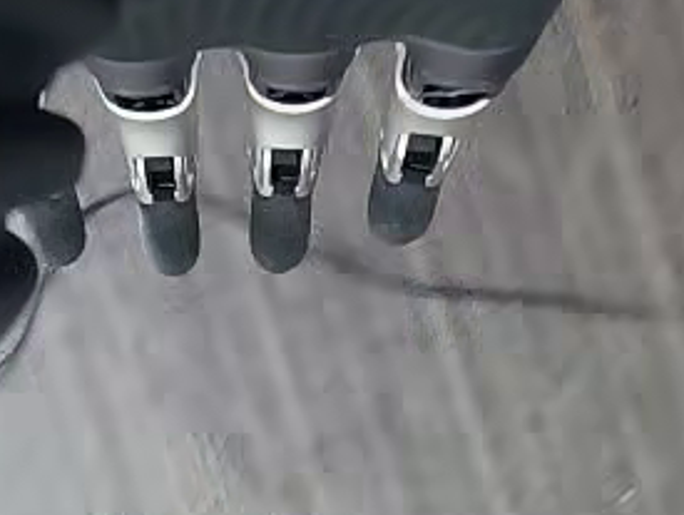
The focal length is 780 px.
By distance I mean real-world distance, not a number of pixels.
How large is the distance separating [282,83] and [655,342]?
0.546 m

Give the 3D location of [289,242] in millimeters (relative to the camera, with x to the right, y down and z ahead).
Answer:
(-13, -4, 198)

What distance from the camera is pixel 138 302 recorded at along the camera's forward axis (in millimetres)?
656

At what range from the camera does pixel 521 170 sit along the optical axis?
63.0 centimetres

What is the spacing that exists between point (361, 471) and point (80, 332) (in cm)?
27.2

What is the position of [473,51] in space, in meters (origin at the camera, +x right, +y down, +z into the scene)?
(0.018, -0.029, 0.121)

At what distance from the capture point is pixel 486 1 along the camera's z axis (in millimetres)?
105

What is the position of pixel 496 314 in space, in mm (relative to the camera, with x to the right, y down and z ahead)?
(116, 46, 635)

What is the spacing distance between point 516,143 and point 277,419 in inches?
11.14

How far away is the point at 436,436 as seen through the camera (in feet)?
2.109

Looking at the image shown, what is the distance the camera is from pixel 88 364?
0.666m

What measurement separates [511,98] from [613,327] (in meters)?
0.187

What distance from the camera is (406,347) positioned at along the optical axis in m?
0.641

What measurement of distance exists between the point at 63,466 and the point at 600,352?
1.520ft

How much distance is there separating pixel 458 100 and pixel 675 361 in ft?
1.765

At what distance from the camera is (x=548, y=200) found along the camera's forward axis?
2.063 ft

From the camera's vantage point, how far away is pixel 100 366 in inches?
26.18

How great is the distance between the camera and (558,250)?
0.630 m
